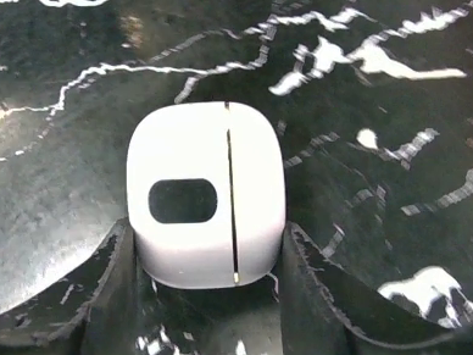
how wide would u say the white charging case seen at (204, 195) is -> About 4.3 cm
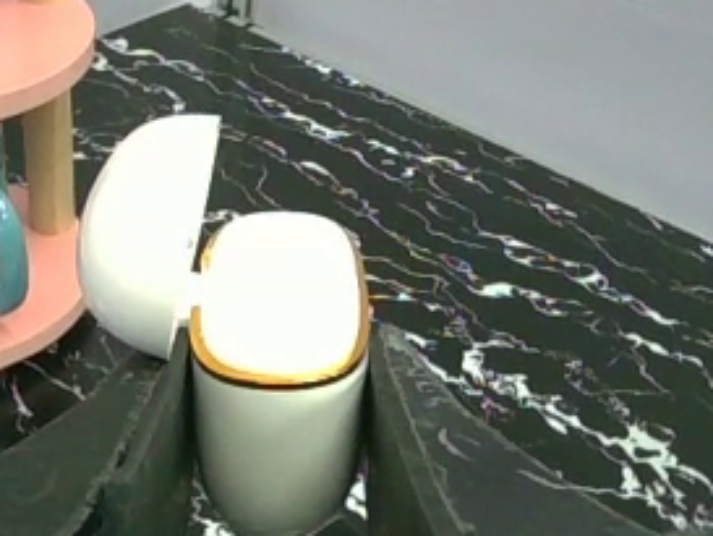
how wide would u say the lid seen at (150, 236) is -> About 1.4 cm
